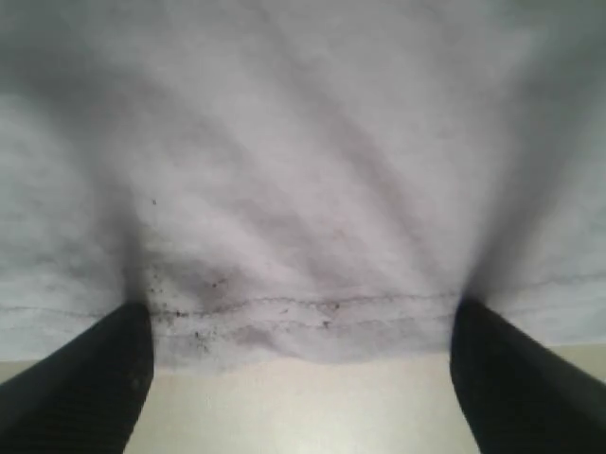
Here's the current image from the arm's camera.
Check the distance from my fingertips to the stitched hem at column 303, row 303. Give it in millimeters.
7 millimeters
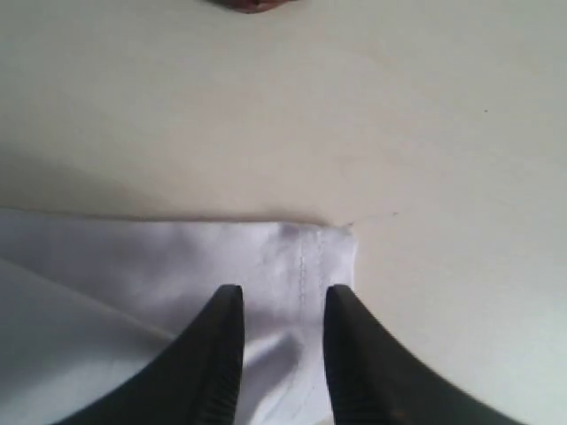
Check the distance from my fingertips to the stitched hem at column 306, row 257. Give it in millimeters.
36 millimeters
